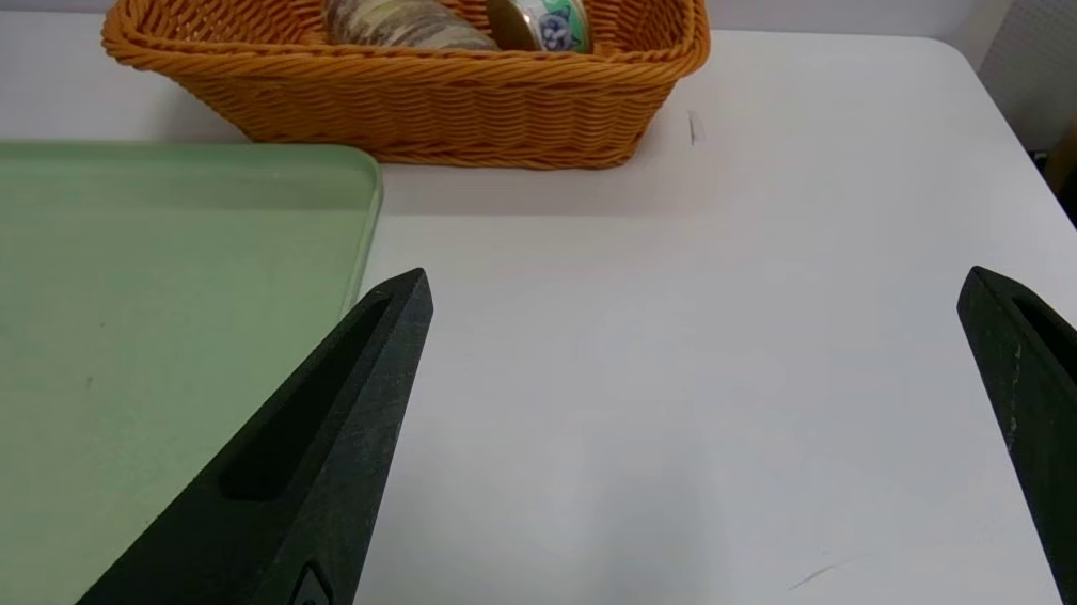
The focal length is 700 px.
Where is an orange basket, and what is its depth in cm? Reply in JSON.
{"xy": [212, 20], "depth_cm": 39.6}
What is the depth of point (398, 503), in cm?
27.7
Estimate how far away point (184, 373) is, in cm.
30.7
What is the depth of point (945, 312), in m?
0.364
